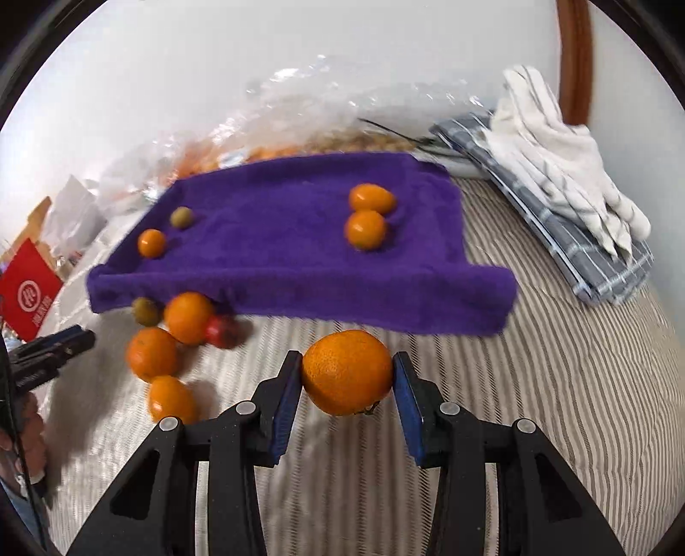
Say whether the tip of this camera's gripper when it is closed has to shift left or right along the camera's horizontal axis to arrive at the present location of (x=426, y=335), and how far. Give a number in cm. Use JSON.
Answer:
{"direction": "right", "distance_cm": 4.9}

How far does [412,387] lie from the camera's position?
0.286 feet

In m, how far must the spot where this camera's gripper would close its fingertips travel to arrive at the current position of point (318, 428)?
0.041

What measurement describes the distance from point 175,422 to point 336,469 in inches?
3.39

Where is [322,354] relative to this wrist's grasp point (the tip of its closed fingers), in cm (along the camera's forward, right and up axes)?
(-2.4, -1.1, 1.1)

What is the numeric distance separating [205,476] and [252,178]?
324mm

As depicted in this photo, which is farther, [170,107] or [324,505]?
[170,107]

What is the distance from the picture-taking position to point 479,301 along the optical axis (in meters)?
0.147

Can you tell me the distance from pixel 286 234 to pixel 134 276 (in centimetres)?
14.8

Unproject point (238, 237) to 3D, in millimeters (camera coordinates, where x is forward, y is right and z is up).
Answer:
(243, -109, 54)

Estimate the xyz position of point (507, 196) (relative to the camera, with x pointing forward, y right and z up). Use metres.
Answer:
(0.227, 0.168, 0.100)

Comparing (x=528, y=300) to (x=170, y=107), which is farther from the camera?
(x=170, y=107)

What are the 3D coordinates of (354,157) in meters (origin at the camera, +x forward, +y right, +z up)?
(0.285, 0.008, 0.159)

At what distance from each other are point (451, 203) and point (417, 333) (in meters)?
0.117

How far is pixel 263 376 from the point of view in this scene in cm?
15.2

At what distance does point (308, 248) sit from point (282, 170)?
14.9 centimetres

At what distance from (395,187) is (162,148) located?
1.383 ft

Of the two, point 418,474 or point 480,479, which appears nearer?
point 480,479

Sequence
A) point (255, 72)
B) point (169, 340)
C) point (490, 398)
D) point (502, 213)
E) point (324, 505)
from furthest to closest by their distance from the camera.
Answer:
1. point (255, 72)
2. point (502, 213)
3. point (169, 340)
4. point (490, 398)
5. point (324, 505)

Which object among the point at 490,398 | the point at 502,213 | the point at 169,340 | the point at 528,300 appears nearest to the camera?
the point at 490,398

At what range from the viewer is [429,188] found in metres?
0.208

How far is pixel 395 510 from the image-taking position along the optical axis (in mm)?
95

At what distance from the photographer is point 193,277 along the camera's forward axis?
0.164m

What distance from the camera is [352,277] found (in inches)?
5.99

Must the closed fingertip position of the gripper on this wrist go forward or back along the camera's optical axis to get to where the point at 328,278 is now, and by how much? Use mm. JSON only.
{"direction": "forward", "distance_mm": 25}

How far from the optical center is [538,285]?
180mm

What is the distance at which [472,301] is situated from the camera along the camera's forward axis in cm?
14.8
